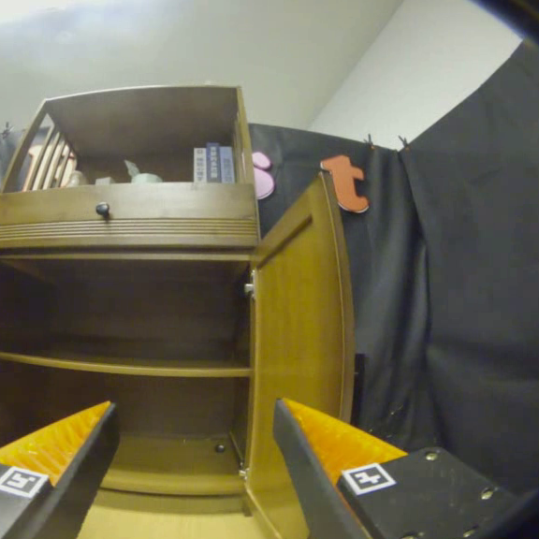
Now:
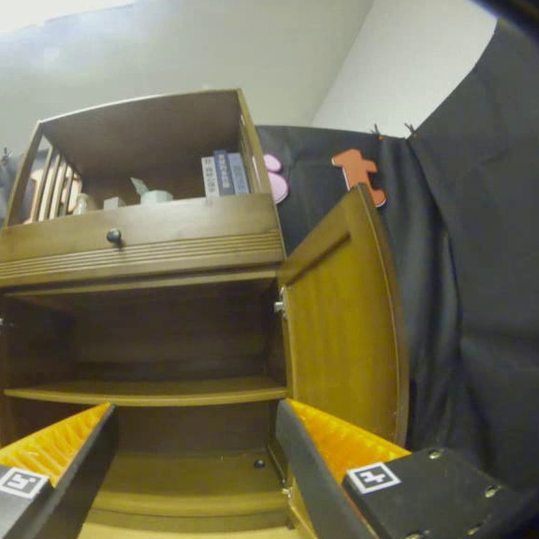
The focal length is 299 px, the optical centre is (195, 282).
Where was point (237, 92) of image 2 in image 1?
[236, 89]
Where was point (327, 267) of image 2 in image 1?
[292, 247]
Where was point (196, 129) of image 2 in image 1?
[193, 121]
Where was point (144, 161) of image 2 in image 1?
[139, 146]
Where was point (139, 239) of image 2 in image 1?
[126, 214]
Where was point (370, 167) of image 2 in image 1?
[357, 174]
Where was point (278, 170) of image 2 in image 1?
[266, 168]
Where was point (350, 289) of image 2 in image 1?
[308, 265]
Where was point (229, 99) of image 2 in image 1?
[228, 96]
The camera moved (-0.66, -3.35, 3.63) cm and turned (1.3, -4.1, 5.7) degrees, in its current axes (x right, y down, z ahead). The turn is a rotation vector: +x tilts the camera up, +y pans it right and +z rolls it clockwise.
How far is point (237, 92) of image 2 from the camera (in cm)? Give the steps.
Match in image 1: (236, 89)
Lens distortion: too large to triangulate
Depth ~ 62.8 cm
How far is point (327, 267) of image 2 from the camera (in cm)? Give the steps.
Match in image 1: (292, 247)
Lens distortion: too large to triangulate
Depth ~ 30.0 cm
